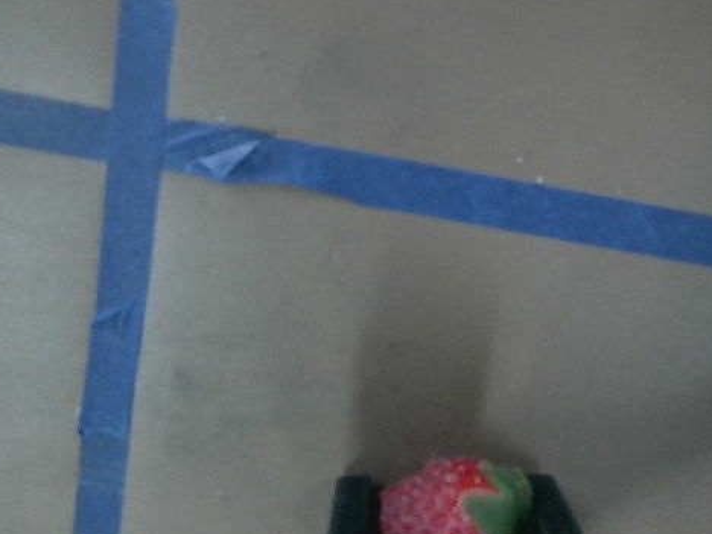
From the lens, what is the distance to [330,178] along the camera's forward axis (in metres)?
0.14

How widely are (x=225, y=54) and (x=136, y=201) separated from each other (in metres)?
0.03

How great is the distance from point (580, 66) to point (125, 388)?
4.37 inches

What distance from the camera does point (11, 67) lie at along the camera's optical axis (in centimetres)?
13.3

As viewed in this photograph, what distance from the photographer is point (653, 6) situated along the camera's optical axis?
4.93 inches

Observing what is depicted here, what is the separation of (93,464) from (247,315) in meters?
0.05

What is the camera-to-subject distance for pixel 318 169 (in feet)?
0.45

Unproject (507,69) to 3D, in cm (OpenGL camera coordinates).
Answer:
(2.8, 3.7, -12.9)

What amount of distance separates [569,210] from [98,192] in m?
0.09

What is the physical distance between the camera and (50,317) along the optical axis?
146 millimetres

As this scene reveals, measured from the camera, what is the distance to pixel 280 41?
13.0cm

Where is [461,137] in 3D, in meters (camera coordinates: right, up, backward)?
(0.020, 0.024, -0.133)

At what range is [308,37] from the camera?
129 mm

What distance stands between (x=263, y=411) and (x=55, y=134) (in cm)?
6.8

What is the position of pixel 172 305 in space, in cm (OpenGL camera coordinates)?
(-3.7, -0.8, -14.4)

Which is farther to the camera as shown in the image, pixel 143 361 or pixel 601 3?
pixel 143 361

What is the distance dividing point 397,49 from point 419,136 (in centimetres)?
1.6

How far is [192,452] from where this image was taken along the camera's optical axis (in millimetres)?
153

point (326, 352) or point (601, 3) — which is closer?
point (601, 3)

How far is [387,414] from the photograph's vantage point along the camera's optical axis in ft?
0.49
